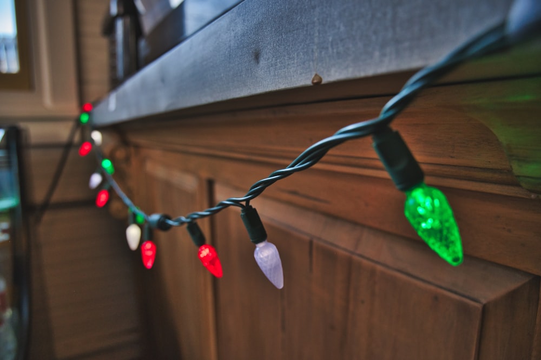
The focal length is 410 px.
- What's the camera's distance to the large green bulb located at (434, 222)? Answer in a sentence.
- From where the picture was taken, the large green bulb located at (434, 222) is about 158mm away.
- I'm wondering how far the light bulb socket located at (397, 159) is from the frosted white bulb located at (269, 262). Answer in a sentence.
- The light bulb socket located at (397, 159) lies at a distance from the frosted white bulb located at (269, 262) of about 103mm.
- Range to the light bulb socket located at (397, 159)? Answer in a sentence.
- In this image, the depth of the light bulb socket located at (397, 159) is roughly 148mm.
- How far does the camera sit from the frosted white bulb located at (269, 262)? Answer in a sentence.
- The estimated depth of the frosted white bulb located at (269, 262) from the camera is 223mm.
